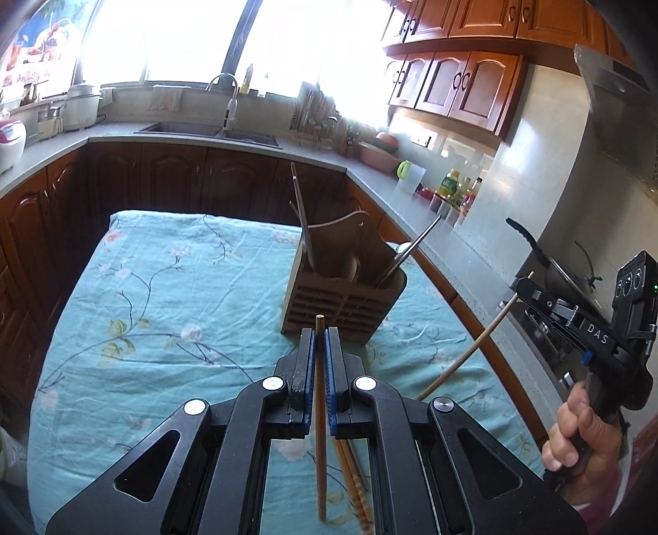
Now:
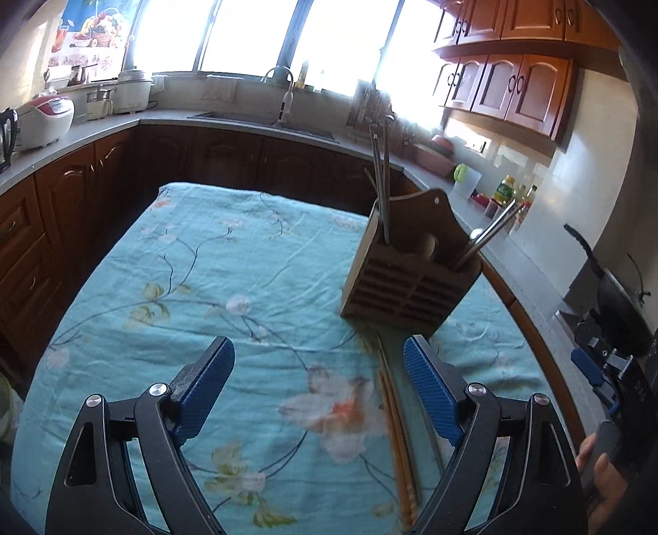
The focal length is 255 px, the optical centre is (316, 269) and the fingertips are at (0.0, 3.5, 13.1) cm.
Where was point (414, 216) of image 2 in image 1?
[340, 238]
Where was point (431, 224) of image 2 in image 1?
[357, 243]
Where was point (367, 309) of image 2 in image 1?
[303, 326]
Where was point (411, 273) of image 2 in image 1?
[338, 294]
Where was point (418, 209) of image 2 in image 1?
[343, 232]
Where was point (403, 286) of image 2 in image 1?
[332, 305]
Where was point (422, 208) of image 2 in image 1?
[347, 231]
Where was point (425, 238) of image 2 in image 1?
[350, 260]
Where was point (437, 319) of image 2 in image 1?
[369, 328]
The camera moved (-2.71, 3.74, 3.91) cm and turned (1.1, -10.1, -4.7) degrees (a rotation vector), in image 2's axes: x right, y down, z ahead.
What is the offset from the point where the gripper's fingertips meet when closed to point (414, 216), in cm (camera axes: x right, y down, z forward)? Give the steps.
In image 1: (340, 238)
Lens distortion: too large to triangulate
Estimated depth: about 28.6 cm
Right of the camera: about 11.8 cm
Down from the camera: about -6.4 cm
From the fingertips = (right, down, depth) - fingertips = (11.8, -6.4, 28.6) - (0.0, 3.5, 13.1) = (11.8, -9.9, 15.5) cm
Between the fingers? no
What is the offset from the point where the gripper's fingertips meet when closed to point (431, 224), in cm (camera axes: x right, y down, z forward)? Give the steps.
In image 1: (357, 243)
Lens distortion: too large to triangulate
Estimated depth: about 28.7 cm
Right of the camera: about 14.1 cm
Down from the camera: about -5.6 cm
From the fingertips = (right, down, depth) - fingertips = (14.1, -5.6, 28.7) - (0.0, 3.5, 13.1) = (14.1, -9.1, 15.6) cm
Between the fingers? no
